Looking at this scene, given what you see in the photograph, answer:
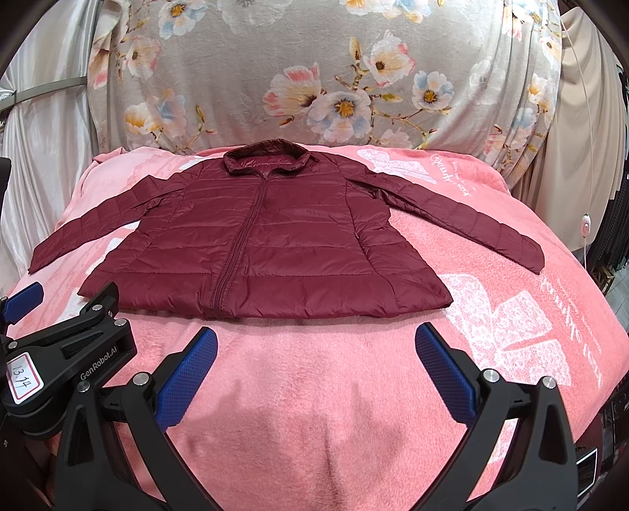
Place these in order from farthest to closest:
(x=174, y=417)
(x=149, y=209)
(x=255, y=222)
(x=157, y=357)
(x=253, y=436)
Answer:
(x=149, y=209) → (x=255, y=222) → (x=157, y=357) → (x=253, y=436) → (x=174, y=417)

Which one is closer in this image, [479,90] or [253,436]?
[253,436]

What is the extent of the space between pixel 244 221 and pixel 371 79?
0.600 m

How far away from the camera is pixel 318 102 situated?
641 millimetres

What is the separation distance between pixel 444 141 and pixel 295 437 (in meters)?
0.925

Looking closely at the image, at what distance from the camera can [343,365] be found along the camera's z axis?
0.213 meters

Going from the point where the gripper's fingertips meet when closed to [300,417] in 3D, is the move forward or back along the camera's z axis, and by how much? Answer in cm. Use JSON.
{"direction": "forward", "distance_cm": 4.2}

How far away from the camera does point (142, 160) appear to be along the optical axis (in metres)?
0.584

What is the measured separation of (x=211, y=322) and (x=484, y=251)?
1.493 ft

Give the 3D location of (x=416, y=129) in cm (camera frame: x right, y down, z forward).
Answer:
(35.9, -44.1, 71.5)

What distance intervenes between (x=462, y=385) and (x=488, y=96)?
96.1 cm

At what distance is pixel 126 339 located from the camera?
3.30 inches

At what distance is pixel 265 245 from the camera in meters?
0.332

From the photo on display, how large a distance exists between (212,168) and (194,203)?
0.183 metres

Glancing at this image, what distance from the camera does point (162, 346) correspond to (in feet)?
0.699

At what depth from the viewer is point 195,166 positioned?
1.949 feet

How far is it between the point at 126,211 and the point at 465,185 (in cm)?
94.3

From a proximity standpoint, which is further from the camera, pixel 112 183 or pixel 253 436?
pixel 112 183

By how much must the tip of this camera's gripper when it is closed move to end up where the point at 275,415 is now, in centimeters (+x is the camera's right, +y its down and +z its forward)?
(-3.4, 10.1, 4.2)

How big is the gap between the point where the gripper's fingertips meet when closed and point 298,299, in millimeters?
117

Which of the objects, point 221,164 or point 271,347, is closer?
point 271,347

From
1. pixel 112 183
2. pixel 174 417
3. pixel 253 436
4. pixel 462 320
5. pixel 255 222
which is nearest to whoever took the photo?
pixel 174 417

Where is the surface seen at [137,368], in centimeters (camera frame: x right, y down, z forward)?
(-19.0, 12.2, 18.5)

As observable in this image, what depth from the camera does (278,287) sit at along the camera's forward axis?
10.12 inches

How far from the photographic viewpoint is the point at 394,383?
19.6 cm

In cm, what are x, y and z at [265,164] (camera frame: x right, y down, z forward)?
(-13.3, -24.3, 61.1)

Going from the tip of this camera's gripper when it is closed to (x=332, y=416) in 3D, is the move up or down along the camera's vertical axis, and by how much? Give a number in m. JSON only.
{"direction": "down", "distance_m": 0.102}
